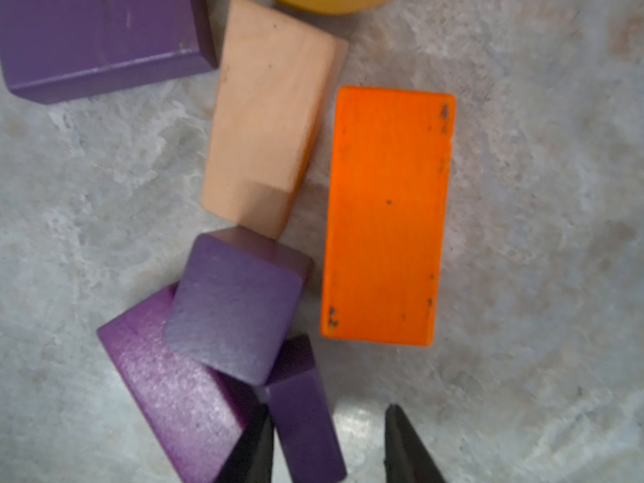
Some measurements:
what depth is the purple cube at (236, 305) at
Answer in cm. 9.1 cm
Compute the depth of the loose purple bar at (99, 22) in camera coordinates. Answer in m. 0.096 m
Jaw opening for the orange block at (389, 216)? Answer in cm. 3.2 cm
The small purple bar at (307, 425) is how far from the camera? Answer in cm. 9.6 cm
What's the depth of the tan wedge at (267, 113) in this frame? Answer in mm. 99 mm
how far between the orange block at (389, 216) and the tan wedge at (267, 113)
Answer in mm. 46 mm
